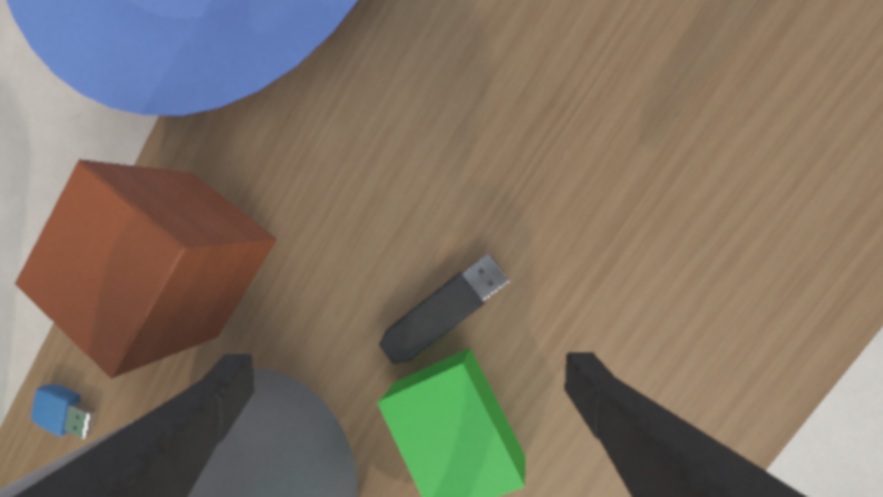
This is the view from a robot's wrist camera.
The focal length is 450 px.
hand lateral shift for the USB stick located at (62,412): left 16 cm
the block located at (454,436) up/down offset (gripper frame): down 4 cm
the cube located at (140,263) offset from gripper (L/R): left 8 cm
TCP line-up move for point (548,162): right 5 cm, then up 5 cm
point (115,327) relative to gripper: left 9 cm, then up 0 cm, then forward 3 cm
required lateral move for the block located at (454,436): right
